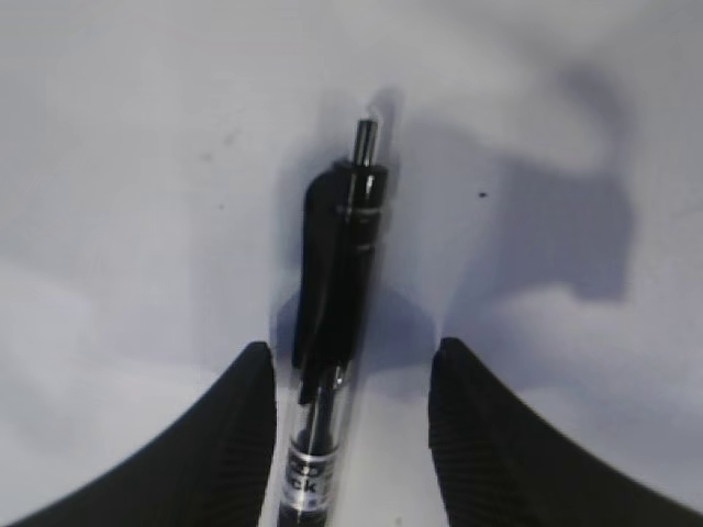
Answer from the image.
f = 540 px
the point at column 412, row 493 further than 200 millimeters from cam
No.
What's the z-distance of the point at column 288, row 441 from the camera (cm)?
13.3
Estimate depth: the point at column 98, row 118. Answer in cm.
11.4
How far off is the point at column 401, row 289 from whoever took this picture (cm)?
11.9
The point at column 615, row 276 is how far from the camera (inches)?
4.5
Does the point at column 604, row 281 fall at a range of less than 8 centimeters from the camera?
No.
